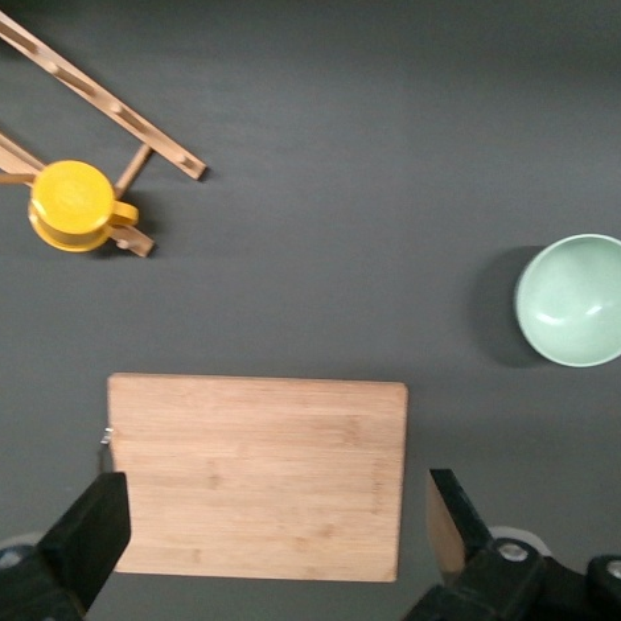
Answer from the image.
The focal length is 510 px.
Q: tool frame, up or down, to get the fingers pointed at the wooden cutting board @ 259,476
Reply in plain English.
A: The gripper should go down.
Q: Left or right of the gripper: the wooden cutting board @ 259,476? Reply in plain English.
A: Confirmed: left.
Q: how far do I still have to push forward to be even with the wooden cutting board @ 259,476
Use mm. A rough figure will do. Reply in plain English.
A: About 406 mm along the axis.
